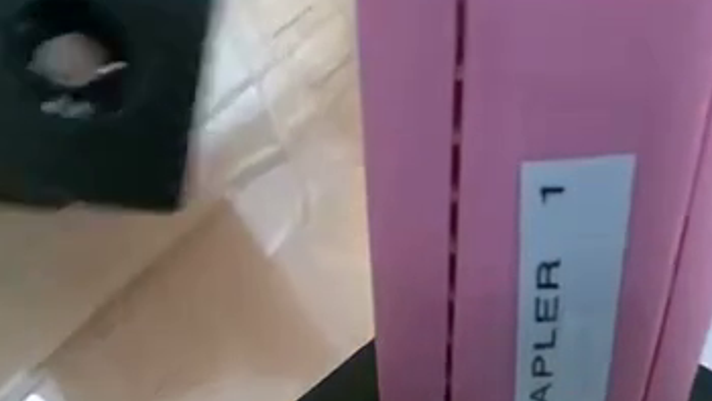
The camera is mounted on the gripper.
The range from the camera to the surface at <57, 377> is 14.9 centimeters.
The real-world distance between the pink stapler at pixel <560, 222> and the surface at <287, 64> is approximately 13.3 centimeters.
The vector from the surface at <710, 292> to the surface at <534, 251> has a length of 1.9 centimeters.
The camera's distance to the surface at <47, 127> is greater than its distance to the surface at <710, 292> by 3.1 centimeters.
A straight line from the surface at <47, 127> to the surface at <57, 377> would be 7.9 centimeters long.
